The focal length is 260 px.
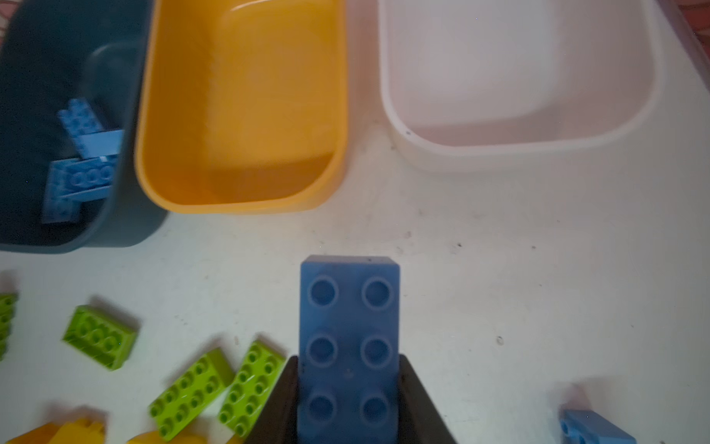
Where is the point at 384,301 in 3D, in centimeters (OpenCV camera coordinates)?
(0.9, 2.3, 8.0)

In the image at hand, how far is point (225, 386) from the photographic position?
0.200 meters

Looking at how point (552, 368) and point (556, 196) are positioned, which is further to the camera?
point (556, 196)

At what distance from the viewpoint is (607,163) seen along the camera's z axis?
21.9 centimetres

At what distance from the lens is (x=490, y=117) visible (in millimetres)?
232

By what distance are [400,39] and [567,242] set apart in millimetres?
220

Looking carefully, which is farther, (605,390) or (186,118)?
(186,118)

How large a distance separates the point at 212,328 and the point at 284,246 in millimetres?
95

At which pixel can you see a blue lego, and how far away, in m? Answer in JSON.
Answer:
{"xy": [349, 344], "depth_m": 0.079}

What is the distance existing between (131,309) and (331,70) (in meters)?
0.292

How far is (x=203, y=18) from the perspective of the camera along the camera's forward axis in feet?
0.841

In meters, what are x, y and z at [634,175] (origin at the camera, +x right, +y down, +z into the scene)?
(0.217, -0.034, 0.215)

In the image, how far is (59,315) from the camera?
24.5 centimetres

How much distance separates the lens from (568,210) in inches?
8.48

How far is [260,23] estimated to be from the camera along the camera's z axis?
0.894 feet

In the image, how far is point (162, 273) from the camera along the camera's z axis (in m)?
0.241

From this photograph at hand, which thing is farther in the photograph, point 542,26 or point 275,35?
point 275,35

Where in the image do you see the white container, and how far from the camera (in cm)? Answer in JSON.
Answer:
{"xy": [518, 72], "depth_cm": 23.7}

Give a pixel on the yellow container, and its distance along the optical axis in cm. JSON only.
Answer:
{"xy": [243, 104], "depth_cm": 25.8}

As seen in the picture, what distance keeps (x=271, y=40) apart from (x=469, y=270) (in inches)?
11.23
